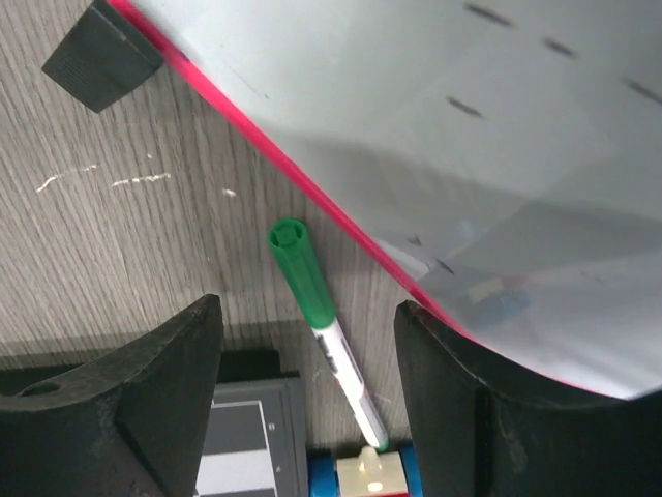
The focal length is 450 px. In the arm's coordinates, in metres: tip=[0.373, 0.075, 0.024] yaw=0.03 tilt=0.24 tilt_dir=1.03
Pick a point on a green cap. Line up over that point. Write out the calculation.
Green cap: at (290, 242)
Spot straight below the gripper: (306, 304)
Gap right in the picture ≈ -0.004 m
Gap up in the picture ≈ 0.023 m
Picture right, in the arm's axes = (cos(yaw), sin(yaw)) = (cos(0.03), sin(0.03)) = (1.000, 0.030)
Picture up, in the arm's axes = (-sin(yaw), cos(yaw)) = (-0.030, 1.000)
Move = gap right * picture right + gap up * picture up = -0.004 * (1.000, 0.030) + 0.023 * (-0.030, 1.000) = (-0.005, 0.023) m
Target = tip + move = (0.373, 0.075) + (-0.005, 0.023) = (0.368, 0.098) m
Distance to move = sqrt((-0.005)^2 + 0.023^2) = 0.024 m
Already lined up (within 0.02 m)? 0.024 >= 0.02, so no
